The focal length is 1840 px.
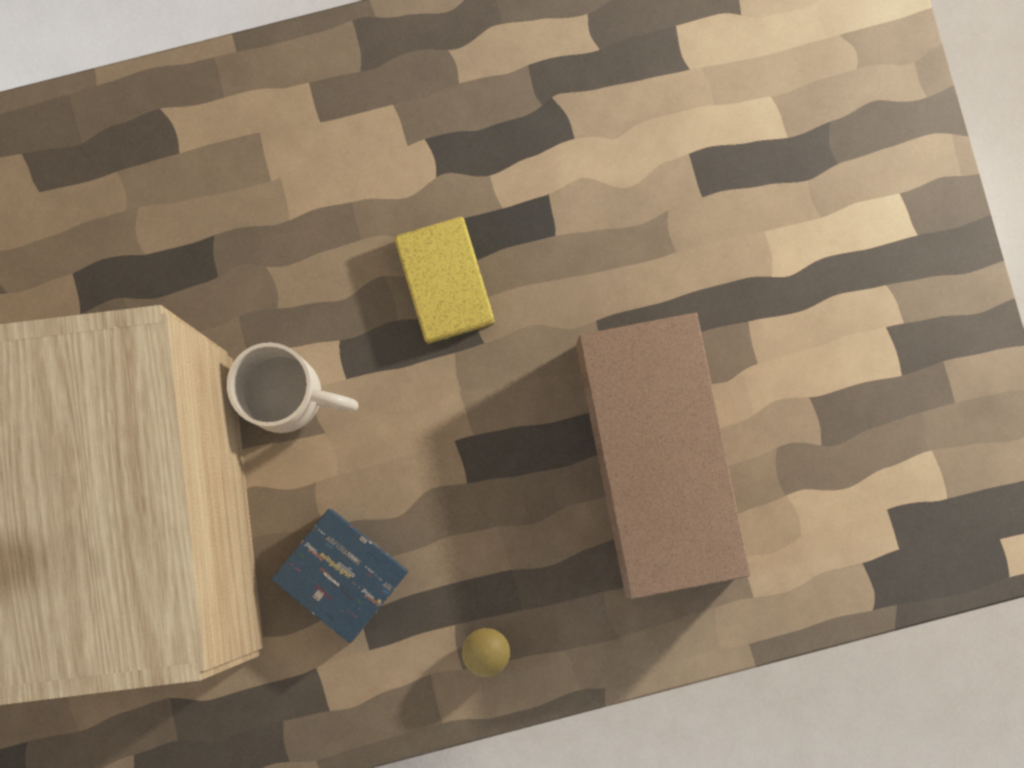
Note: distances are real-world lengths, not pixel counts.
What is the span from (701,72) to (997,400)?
378mm

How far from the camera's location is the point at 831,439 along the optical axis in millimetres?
1559

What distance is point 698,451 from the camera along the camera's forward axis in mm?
1480

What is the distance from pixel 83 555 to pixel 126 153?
1.503 feet

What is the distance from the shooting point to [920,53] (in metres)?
1.589

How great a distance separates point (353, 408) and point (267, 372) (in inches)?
3.93

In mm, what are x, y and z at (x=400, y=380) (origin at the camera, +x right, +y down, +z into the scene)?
(-95, -3, 1562)

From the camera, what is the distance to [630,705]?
2.314m

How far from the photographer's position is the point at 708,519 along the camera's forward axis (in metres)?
1.475

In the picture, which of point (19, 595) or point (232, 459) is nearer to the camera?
point (19, 595)

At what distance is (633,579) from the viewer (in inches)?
57.91

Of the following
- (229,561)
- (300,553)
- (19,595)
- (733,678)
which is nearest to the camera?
(19,595)

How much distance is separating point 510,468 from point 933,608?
375mm

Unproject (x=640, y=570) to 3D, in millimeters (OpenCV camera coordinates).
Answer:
(103, 149, 1471)

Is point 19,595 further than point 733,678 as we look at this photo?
No

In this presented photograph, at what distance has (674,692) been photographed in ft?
7.598

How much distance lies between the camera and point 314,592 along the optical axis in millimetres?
1515
